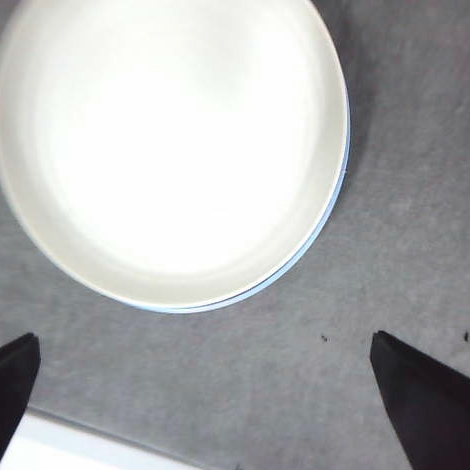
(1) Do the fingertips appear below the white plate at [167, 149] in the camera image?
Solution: Yes.
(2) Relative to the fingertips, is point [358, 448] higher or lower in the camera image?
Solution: Point [358, 448] is lower in the camera image.
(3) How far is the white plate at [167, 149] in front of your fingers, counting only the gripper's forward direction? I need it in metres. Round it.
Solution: Estimated 0.18 metres.
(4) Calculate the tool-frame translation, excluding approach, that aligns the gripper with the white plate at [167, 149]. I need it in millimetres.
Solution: The alignment correction needed for the white plate at [167, 149] in the gripper's own frame is 24 millimetres to the left and 23 millimetres up.
